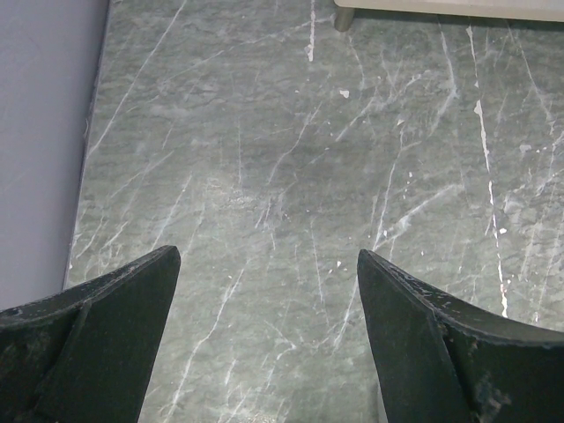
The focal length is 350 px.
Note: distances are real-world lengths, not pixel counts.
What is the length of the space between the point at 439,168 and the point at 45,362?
447mm

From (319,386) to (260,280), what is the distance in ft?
0.427

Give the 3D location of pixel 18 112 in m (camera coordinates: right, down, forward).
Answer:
(-0.261, -0.101, 0.338)

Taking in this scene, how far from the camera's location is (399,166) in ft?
1.411

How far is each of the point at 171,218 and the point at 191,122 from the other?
0.125m

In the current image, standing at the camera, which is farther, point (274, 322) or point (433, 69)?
point (433, 69)

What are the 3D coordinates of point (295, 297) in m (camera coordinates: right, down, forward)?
(0.017, 0.095, 0.391)

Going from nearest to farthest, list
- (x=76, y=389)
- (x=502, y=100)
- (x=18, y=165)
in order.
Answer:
(x=76, y=389)
(x=18, y=165)
(x=502, y=100)

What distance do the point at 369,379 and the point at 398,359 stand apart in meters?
0.308

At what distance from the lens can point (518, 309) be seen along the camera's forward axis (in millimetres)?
393

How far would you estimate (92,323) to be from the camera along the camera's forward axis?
0.274 ft

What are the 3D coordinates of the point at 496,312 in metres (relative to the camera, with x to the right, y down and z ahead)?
(0.247, 0.113, 0.392)

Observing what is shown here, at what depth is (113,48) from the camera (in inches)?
18.06

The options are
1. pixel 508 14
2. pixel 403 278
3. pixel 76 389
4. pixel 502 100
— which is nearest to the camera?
pixel 76 389

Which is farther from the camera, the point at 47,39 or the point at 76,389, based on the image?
the point at 47,39

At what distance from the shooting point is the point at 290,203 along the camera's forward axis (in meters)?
0.416

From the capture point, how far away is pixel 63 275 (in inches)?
15.47

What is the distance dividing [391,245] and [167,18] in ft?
1.393

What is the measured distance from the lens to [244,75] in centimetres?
45.4

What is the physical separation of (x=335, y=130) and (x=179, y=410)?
0.368 meters

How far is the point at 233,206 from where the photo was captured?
41.3cm

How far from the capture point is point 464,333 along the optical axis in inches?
2.70

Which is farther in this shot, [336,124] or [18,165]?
[336,124]
